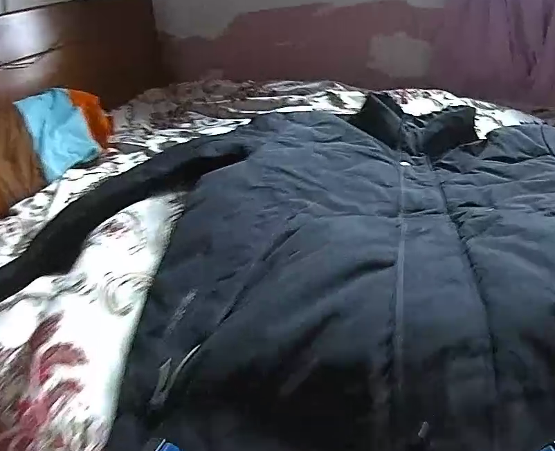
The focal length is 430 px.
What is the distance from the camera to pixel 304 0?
1404mm

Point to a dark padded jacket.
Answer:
(423, 283)

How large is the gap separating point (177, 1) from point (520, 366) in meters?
1.76

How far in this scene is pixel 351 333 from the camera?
0.25 meters

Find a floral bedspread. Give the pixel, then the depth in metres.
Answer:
(21, 380), 0.292 metres

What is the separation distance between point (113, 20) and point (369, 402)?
4.974 feet

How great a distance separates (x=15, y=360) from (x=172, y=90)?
1.42 meters

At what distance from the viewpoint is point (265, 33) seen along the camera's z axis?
4.949 feet

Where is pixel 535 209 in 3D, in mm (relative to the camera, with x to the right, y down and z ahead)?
(291, -31, 431)

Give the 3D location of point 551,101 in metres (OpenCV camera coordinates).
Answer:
(0.833, -0.448, 1.138)

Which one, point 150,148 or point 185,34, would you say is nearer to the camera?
point 150,148

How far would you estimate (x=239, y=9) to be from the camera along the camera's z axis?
1.50 metres

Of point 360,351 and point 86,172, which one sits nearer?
point 360,351

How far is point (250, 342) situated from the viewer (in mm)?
263

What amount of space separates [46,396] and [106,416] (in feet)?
0.18

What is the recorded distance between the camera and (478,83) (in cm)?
124.8

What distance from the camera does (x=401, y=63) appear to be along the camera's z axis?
1374 mm

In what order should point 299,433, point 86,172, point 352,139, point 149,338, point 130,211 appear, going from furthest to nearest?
point 86,172
point 352,139
point 130,211
point 149,338
point 299,433

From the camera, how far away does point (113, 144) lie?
1.16 metres
